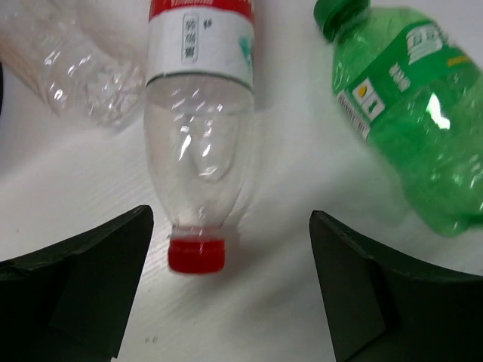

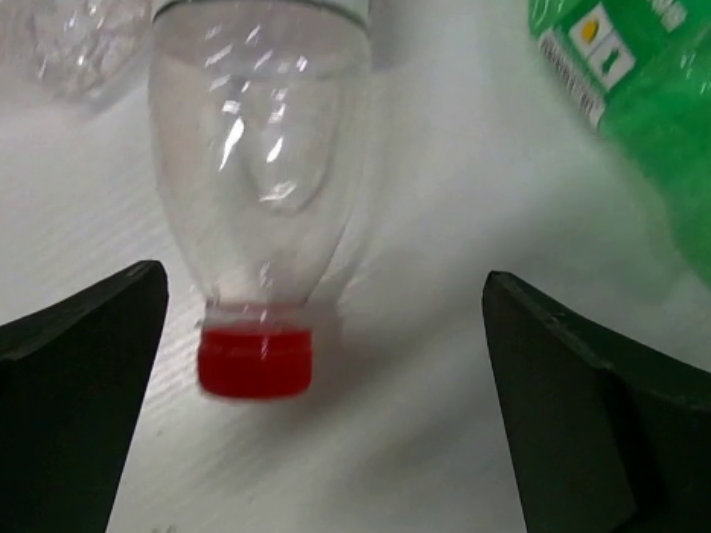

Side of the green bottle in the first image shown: right.
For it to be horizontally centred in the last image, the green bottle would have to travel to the left.
